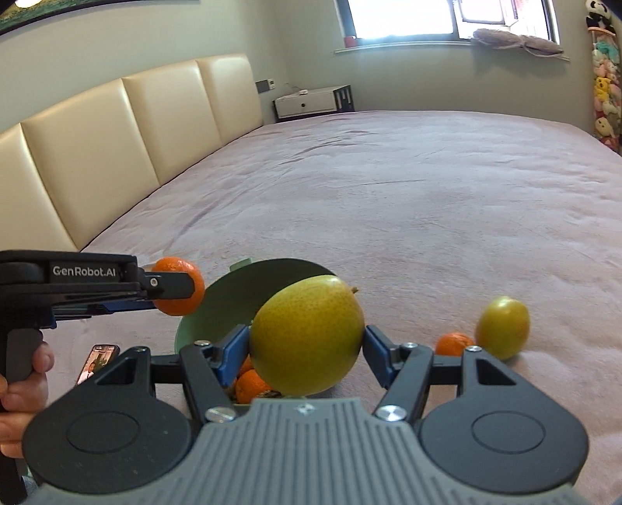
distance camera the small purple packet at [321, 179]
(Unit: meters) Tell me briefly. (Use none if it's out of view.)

none

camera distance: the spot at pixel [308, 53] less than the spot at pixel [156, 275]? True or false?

false

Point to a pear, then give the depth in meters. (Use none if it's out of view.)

[307, 334], 0.116 meters

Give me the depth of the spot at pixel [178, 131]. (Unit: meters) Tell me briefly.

Depth: 1.144 meters.

